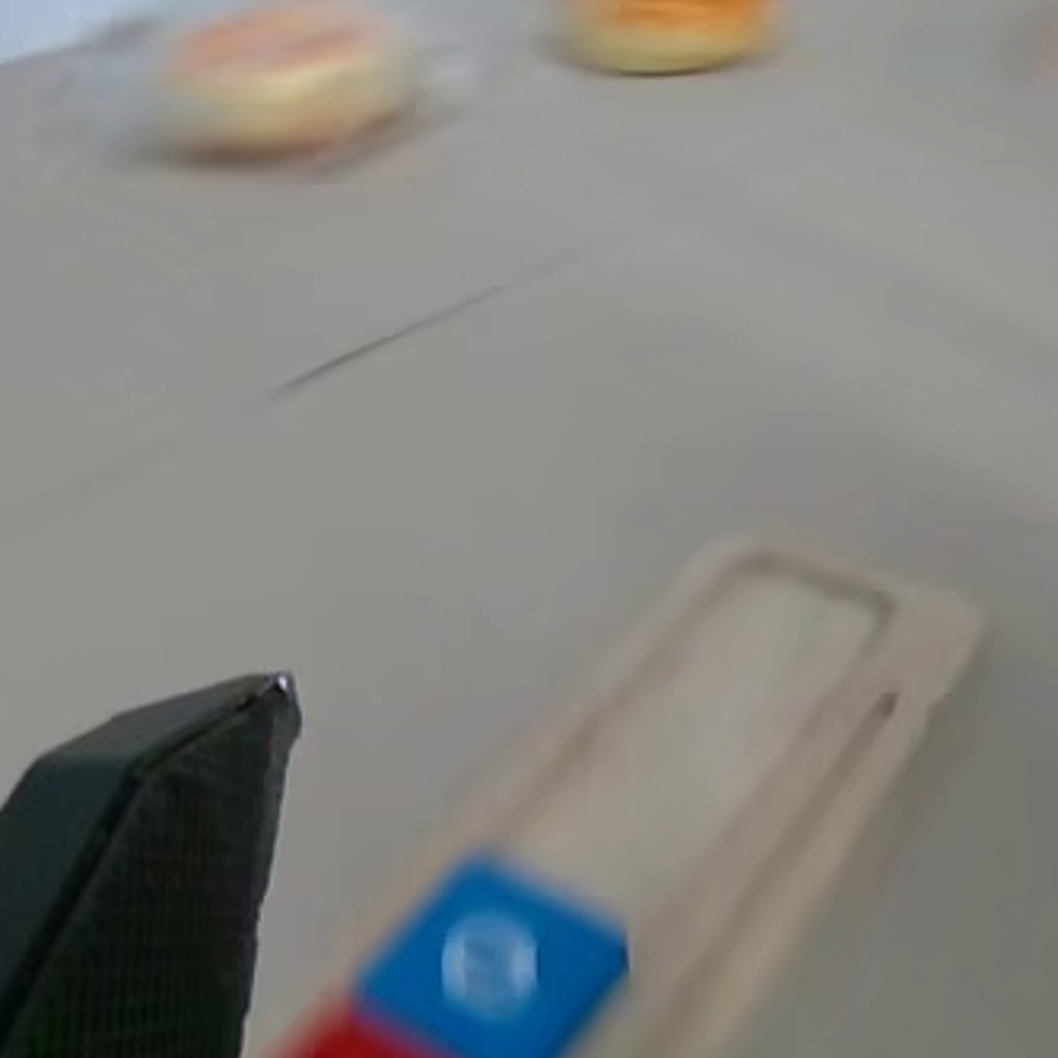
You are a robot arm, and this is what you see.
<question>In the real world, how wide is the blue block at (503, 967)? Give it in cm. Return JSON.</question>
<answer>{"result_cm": 3.0}</answer>
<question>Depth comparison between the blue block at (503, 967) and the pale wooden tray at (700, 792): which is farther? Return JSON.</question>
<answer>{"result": "pale wooden tray"}</answer>
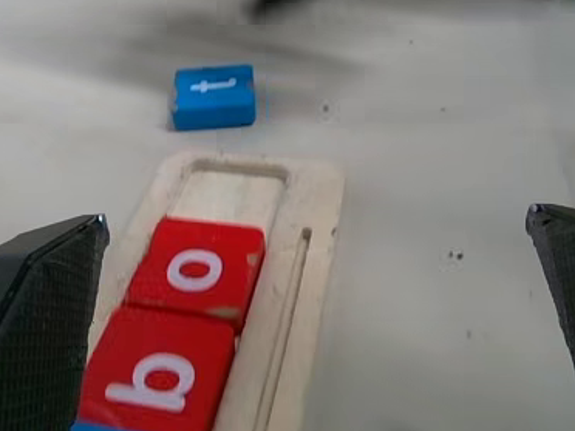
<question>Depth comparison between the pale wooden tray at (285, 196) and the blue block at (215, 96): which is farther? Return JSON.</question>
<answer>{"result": "blue block"}</answer>
